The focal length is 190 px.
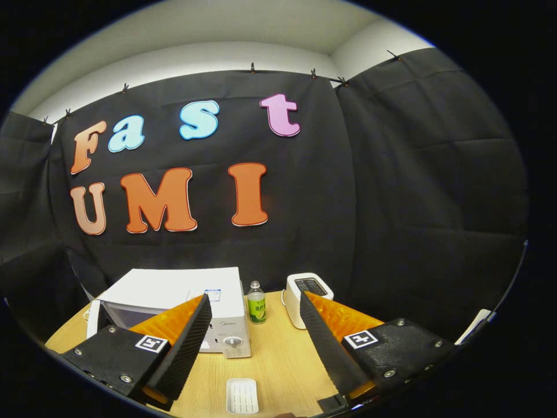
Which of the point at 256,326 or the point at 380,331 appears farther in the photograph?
the point at 256,326

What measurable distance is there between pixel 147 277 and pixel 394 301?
1128 mm

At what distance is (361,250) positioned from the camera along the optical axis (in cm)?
97.7

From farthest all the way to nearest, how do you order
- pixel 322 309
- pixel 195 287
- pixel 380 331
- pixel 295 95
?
pixel 295 95, pixel 195 287, pixel 322 309, pixel 380 331

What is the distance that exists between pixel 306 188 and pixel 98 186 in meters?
1.081

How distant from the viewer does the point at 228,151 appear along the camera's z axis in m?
0.770

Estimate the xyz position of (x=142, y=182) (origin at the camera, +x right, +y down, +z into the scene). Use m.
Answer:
(-0.607, -0.143, 0.661)

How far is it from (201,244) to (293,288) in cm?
46.8

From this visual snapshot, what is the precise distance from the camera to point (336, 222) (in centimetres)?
95.8

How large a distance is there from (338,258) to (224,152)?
86.8 centimetres

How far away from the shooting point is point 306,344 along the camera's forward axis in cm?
45.5

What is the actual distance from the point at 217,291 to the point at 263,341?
0.898 ft

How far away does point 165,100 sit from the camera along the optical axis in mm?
653

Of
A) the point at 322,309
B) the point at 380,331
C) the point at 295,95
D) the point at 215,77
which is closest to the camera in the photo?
the point at 380,331

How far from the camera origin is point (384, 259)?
826 millimetres

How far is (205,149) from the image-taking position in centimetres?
74.0

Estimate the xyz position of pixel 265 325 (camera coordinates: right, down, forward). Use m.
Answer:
(-0.031, 0.492, 0.563)

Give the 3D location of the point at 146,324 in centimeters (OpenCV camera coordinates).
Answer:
(-8.3, 8.7, 7.5)

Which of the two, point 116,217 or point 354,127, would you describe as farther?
point 354,127

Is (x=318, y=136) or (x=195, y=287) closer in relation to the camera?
(x=195, y=287)

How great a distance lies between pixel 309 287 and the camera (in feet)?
2.036

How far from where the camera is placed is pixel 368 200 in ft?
3.082

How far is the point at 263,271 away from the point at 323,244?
1.167ft
